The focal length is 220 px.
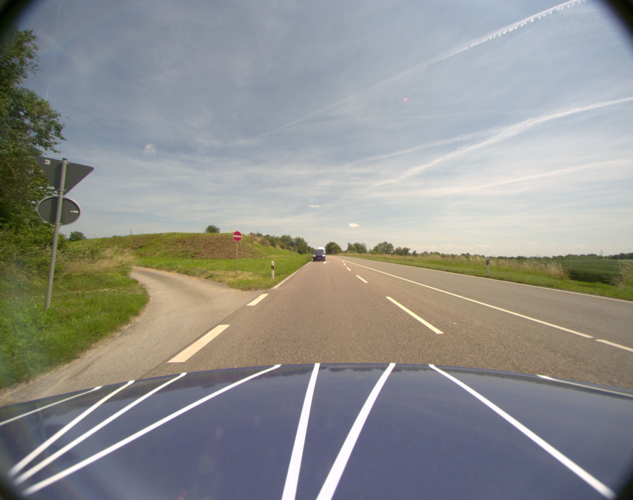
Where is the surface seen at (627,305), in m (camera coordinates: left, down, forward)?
(-8.66, 1.47, 6.22)

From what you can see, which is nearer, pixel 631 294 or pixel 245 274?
pixel 631 294

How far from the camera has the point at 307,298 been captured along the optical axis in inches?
308

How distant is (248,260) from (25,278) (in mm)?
17034

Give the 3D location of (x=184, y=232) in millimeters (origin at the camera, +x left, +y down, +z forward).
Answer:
(17852, -2653, 29787)

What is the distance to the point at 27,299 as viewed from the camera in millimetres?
6696

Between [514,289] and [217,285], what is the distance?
1312 cm

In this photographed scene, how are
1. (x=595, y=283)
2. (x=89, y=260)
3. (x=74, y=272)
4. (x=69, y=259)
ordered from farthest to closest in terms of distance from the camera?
(x=595, y=283), (x=89, y=260), (x=69, y=259), (x=74, y=272)

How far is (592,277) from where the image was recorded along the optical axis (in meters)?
15.6

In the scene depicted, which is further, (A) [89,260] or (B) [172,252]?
(B) [172,252]

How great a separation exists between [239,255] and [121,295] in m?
17.4

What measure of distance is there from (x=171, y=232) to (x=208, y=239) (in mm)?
7454

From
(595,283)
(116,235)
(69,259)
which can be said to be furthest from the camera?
(116,235)

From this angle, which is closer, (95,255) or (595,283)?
(95,255)

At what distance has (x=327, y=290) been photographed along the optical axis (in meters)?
9.17

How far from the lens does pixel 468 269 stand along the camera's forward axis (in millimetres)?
15272

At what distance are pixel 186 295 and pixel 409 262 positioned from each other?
71.9 ft

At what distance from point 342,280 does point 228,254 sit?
17539 millimetres

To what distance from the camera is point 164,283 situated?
11662 millimetres

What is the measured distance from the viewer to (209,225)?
41.6 m

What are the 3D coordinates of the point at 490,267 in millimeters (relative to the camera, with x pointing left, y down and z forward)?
(-10916, 921, 14028)

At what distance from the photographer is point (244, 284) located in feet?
35.5

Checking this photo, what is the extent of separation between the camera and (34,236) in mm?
10989
